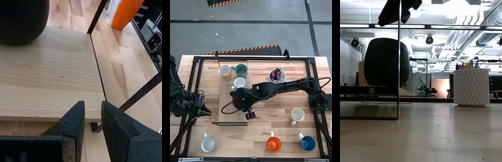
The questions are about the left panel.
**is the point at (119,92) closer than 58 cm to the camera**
Yes.

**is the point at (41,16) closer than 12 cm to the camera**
No.

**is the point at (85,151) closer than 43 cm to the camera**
Yes.

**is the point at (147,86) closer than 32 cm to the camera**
Yes.

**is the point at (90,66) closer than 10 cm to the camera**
No.

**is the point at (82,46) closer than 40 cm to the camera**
Yes.

